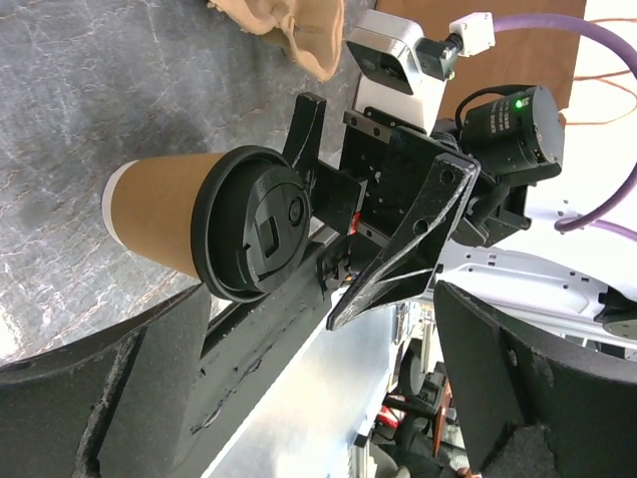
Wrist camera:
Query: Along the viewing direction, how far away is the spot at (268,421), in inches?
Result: approx. 18.7in
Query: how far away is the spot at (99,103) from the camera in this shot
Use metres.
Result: approx. 0.231m
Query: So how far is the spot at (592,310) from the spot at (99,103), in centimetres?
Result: approx. 52.1cm
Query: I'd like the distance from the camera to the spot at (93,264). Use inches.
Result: approx. 9.6in
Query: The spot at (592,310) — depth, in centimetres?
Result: approx. 44.6cm
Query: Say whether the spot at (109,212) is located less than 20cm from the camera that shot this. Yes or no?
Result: no
